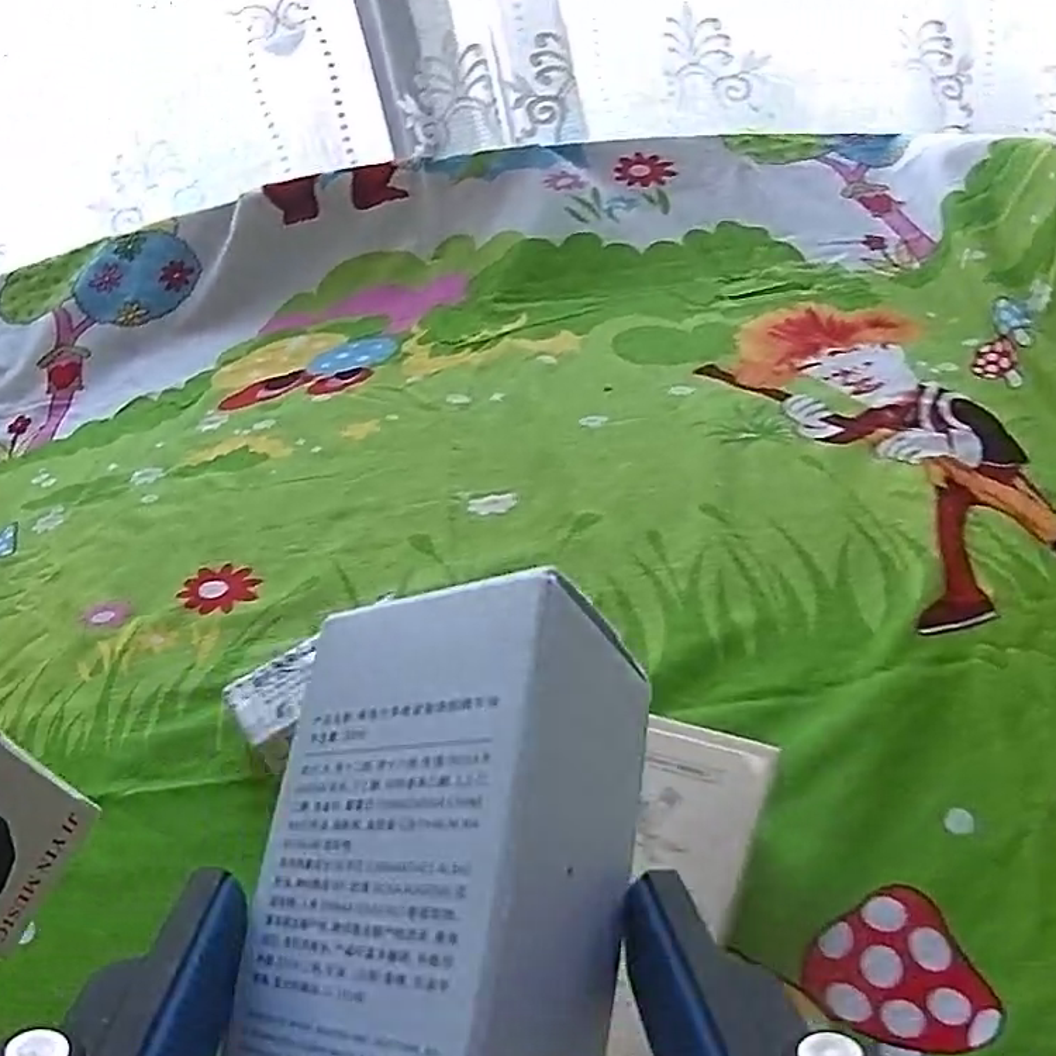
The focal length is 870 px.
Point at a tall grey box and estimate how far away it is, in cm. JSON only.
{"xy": [440, 896], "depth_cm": 9.9}
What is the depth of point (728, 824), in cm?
20.0
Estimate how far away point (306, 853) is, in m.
0.112
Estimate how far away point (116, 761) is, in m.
0.323
